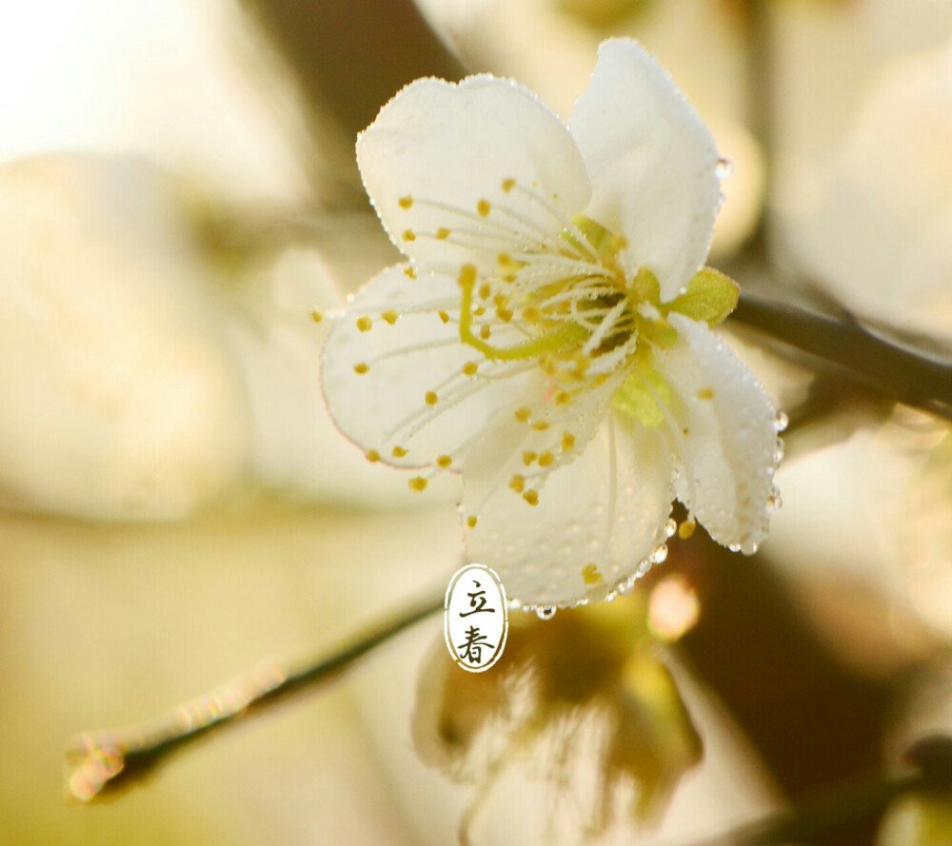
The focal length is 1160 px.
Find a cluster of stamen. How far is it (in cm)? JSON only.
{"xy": [531, 319], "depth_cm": 5.4}
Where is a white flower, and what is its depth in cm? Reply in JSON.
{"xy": [556, 328], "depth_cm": 5.5}
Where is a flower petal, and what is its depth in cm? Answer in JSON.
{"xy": [648, 164], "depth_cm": 4.8}
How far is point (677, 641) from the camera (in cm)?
6.9
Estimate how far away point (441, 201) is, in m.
0.054
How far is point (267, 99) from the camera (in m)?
0.079
